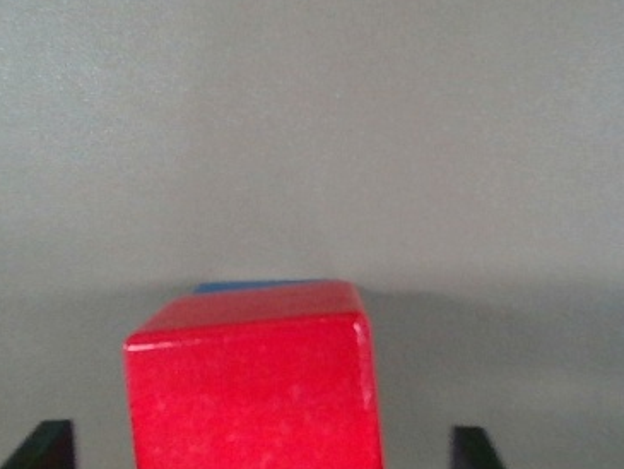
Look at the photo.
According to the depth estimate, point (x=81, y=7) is 9 in from the camera.
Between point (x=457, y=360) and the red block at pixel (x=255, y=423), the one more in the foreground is the red block at pixel (x=255, y=423).
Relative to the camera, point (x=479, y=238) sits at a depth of 9 in.
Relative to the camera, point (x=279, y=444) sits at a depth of 5 in.
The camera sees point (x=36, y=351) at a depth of 9 in.
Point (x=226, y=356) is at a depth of 5 in.
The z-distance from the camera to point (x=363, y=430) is 5 in.
